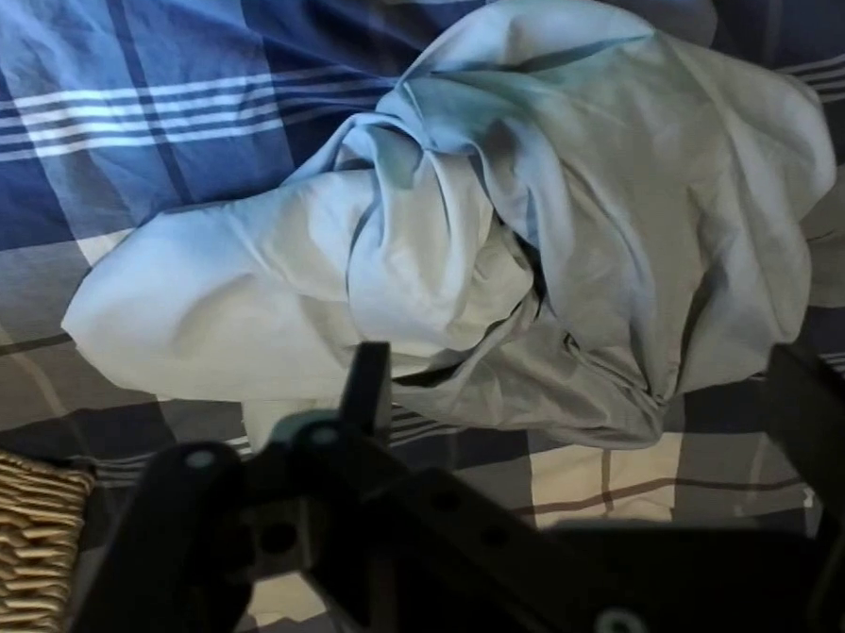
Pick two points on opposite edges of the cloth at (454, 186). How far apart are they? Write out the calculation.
True span ≈ 27.6 cm
Opposite edges: (433, 417), (471, 13)
Apparent span = √((471 - 433)² + (417 - 13)²) = 406 px
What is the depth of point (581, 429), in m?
0.551
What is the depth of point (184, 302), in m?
0.452
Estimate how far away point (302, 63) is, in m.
0.432
